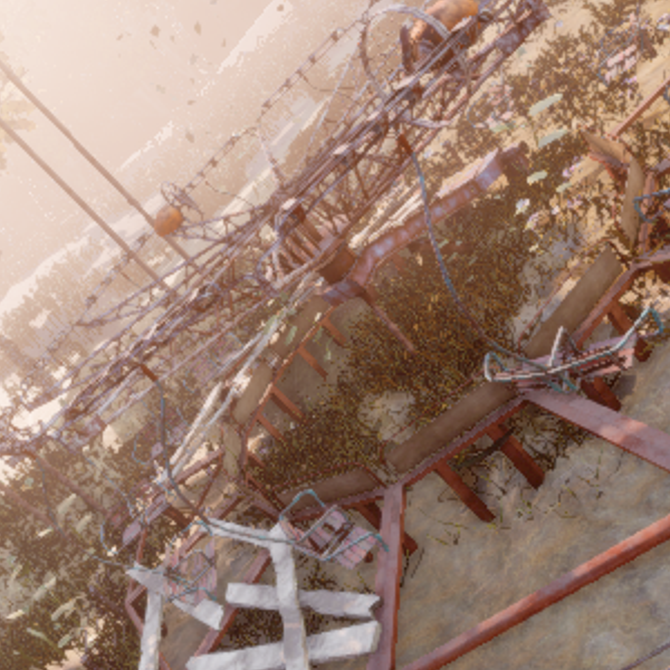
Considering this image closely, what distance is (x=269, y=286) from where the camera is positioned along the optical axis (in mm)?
5339

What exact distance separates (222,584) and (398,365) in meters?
4.39

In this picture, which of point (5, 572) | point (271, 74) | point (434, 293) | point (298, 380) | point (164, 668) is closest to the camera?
point (164, 668)

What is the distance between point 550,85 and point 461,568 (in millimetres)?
11733

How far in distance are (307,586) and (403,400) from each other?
3.12 metres

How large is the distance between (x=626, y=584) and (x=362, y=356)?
6.81 m

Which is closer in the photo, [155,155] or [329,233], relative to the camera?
[329,233]

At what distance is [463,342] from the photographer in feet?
34.2

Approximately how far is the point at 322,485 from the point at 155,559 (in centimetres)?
600

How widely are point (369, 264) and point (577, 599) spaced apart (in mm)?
5571

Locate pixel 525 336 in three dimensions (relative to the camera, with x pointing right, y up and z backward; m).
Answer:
(2.47, -0.13, -10.14)

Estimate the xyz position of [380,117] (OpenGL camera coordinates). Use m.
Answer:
(0.26, 1.38, -5.27)

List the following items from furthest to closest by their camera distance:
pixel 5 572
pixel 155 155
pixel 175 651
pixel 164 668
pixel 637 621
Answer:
1. pixel 155 155
2. pixel 5 572
3. pixel 175 651
4. pixel 164 668
5. pixel 637 621

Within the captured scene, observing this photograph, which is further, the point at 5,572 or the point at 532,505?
the point at 5,572

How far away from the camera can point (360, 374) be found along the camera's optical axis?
1248 cm

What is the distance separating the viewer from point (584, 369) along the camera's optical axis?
6.18 metres

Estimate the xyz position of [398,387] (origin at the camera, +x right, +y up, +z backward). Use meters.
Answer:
(0.91, -0.87, -10.98)

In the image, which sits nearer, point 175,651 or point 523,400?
point 523,400

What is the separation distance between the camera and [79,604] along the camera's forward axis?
13.8 meters

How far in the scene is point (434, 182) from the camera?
17.6 m

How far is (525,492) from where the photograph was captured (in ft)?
27.5

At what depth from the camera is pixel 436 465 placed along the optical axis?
7.95 meters

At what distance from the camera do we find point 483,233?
1343 centimetres
